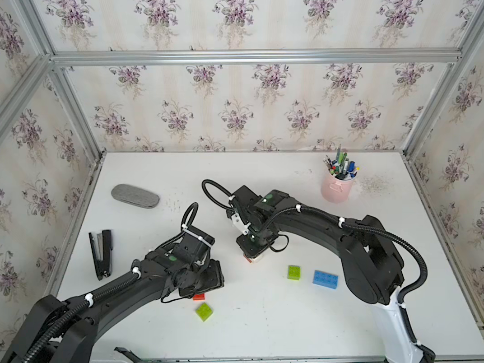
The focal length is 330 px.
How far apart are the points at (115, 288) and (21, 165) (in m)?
0.560
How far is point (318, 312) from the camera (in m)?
0.857
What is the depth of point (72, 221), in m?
1.077
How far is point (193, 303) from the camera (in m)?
0.869
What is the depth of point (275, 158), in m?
1.241
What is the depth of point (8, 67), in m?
0.806
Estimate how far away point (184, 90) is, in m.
1.070
